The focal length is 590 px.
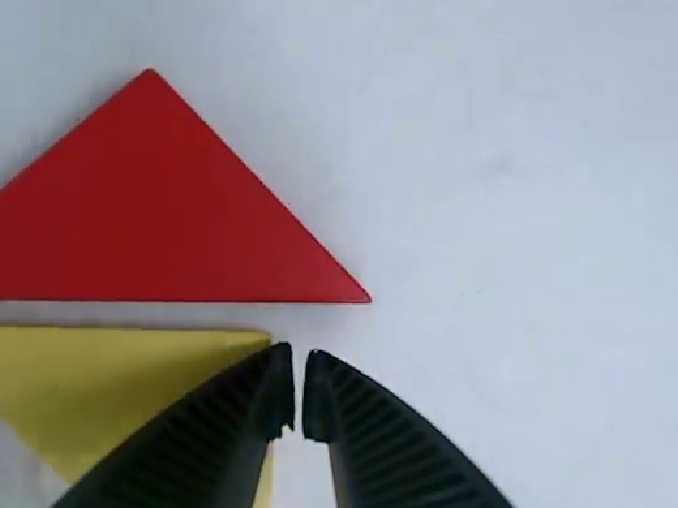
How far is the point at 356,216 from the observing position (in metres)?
0.14

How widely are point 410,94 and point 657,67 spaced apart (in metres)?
0.07

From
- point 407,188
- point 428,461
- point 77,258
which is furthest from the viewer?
point 407,188

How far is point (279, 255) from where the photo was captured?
132mm

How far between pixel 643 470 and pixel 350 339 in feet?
0.30

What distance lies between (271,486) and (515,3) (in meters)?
0.14

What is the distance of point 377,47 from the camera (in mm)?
144

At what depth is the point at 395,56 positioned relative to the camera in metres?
0.15

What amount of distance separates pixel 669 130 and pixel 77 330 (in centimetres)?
16.0

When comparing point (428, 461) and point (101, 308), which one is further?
point (101, 308)

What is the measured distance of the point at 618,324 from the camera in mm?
160

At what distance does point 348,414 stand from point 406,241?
0.177 ft

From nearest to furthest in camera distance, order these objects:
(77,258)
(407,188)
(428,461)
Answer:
1. (428,461)
2. (77,258)
3. (407,188)

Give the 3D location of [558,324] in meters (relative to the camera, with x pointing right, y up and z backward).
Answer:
(0.058, -0.019, -0.156)

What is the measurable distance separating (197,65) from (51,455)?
90 mm

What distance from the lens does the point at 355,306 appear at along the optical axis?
0.14m

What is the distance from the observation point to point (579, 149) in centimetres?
15.8

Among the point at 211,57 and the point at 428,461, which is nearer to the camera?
the point at 428,461

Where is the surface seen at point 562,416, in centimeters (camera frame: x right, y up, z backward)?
(5.9, -4.3, -15.6)

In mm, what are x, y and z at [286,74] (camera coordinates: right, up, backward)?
(-12, 42, -138)

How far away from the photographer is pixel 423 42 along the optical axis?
0.484 feet

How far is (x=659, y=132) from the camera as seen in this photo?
164mm
